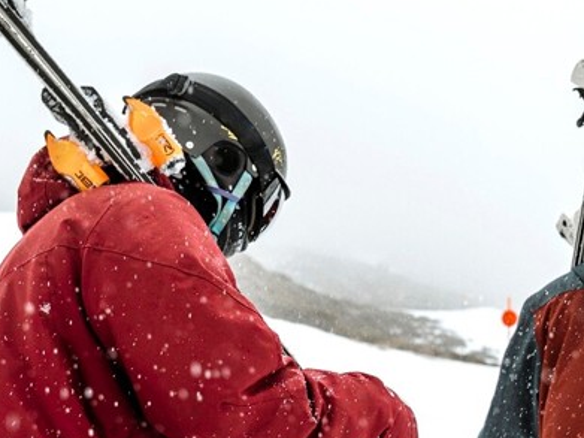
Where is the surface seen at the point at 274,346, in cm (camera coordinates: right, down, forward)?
(-3, 21, 156)

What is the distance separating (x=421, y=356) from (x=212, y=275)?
2085cm

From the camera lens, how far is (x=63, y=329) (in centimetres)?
158

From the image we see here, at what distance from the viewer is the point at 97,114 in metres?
2.13

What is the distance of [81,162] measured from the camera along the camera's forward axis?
190 cm

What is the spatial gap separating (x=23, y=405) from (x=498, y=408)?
1.80m

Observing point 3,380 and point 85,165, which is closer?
point 3,380

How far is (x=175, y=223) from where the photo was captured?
1.61 meters

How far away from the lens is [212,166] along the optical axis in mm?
2291

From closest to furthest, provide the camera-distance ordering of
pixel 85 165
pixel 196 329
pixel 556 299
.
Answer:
pixel 196 329, pixel 85 165, pixel 556 299

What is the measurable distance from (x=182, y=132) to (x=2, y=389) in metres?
0.87

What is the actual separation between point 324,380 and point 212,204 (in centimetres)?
73

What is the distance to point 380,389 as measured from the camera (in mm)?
1847

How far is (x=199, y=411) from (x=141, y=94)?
43.3 inches

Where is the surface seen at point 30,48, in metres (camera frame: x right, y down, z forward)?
(-0.57, -0.36, 2.17)

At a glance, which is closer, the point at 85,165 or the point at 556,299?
the point at 85,165

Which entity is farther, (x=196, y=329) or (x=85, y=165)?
(x=85, y=165)

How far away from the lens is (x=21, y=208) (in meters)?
1.99

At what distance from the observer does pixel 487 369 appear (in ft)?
69.1

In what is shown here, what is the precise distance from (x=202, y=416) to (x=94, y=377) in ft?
0.63

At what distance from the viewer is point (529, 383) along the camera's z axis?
289 centimetres

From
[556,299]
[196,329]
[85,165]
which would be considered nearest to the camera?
[196,329]

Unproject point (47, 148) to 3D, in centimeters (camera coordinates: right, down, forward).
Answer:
(-49, -14, 196)
